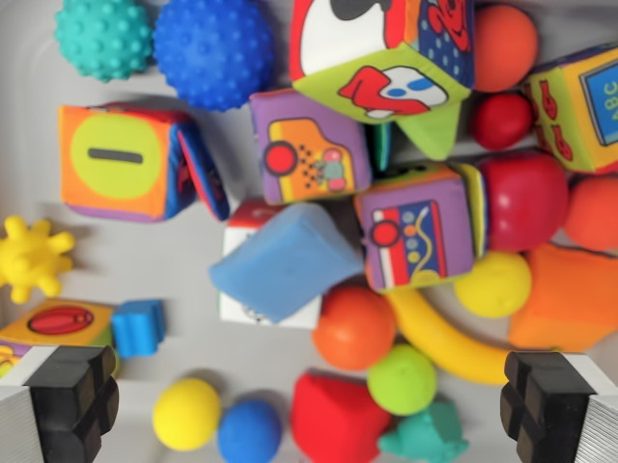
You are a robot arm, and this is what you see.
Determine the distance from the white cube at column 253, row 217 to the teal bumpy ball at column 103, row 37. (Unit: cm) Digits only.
16.6

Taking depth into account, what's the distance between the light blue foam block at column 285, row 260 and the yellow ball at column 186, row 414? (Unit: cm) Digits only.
22.0

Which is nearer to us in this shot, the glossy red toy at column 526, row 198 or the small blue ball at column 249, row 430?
glossy red toy

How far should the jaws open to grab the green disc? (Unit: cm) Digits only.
6.8

